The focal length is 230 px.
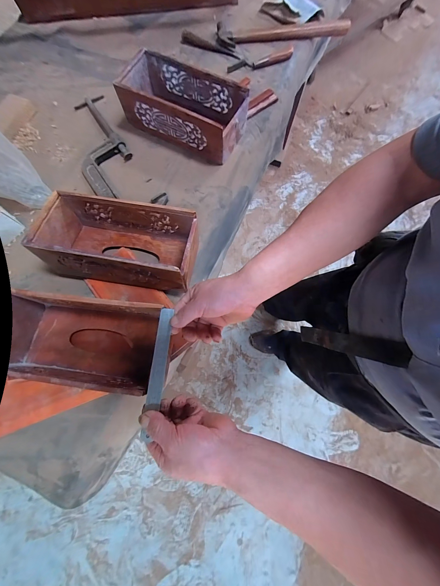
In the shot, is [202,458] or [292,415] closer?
[202,458]

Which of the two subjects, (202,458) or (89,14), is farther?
(89,14)

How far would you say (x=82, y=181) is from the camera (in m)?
0.523

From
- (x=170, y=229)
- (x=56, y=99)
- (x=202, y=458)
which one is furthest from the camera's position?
(x=56, y=99)

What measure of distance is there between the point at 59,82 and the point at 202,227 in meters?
0.580

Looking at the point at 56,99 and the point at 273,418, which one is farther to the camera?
the point at 273,418

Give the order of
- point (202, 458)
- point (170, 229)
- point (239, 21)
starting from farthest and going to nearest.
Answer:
point (239, 21) → point (170, 229) → point (202, 458)

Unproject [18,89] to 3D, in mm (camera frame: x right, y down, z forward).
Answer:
(-523, -530, 588)

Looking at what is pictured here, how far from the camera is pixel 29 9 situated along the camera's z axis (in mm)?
631

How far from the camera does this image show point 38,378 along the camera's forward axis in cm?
31.4

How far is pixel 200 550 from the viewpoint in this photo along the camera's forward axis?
3.315 feet

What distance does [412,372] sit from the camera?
0.239m

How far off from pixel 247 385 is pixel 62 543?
1.092 m

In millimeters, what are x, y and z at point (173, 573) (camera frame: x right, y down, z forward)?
(-206, 1234, 994)

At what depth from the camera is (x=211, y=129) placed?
45.9cm

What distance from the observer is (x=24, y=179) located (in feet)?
1.502

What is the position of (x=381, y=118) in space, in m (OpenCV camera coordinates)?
(1.138, -1.228, 1.594)

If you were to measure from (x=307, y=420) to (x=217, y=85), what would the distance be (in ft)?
4.387

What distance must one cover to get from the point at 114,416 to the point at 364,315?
448mm

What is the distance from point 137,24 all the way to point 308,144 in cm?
123.4

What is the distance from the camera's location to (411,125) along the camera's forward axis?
1.603 metres

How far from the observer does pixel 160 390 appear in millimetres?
304

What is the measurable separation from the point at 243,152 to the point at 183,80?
207 millimetres
